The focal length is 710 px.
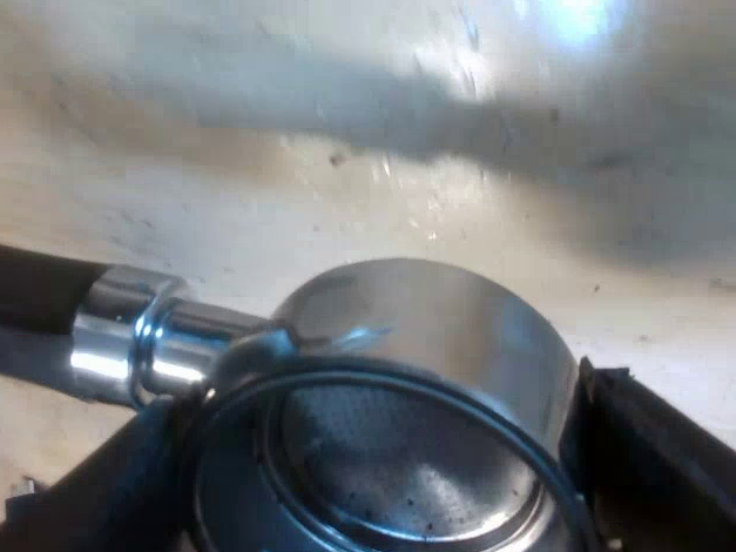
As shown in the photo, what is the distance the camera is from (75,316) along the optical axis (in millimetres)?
129

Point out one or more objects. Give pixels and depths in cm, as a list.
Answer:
- perforated basket [394,466]: 12.1 cm

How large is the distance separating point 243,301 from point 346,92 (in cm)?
8.1

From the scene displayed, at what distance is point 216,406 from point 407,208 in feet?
0.373

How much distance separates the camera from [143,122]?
8.64 inches

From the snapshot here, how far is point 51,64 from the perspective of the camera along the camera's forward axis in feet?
0.731

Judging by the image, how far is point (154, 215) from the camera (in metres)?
0.234

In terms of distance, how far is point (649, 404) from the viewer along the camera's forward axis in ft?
0.309

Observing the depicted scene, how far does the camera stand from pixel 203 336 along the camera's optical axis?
0.130 m

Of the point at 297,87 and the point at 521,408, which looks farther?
the point at 297,87

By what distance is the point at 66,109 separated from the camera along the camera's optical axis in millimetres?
229

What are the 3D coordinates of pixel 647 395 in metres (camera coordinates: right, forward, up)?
(0.038, 0.097, -0.016)

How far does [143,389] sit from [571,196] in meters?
0.111

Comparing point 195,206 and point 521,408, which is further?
point 195,206

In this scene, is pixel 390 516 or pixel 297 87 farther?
pixel 297 87

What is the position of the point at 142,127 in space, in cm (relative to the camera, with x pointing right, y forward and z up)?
(-6.8, 22.0, 4.5)

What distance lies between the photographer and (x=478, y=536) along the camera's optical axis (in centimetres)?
12.0
